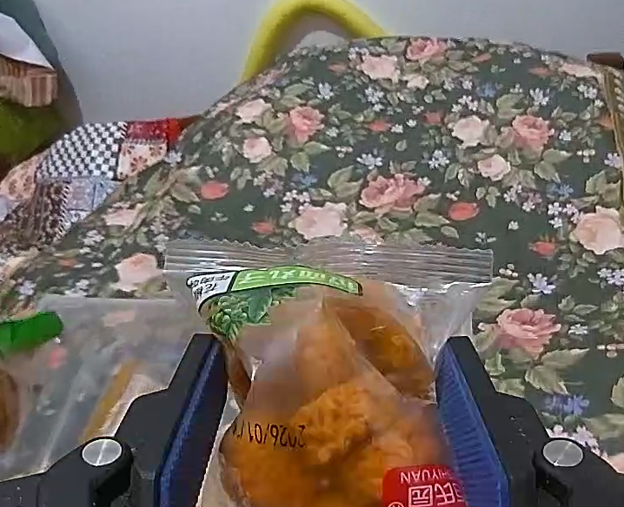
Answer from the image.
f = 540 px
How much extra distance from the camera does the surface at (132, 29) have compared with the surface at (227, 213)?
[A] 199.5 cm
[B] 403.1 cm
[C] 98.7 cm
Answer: [C] 98.7 cm
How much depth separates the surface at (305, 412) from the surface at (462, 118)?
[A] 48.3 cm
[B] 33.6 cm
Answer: [A] 48.3 cm
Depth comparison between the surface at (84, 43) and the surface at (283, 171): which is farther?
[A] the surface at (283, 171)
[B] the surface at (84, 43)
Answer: [B] the surface at (84, 43)
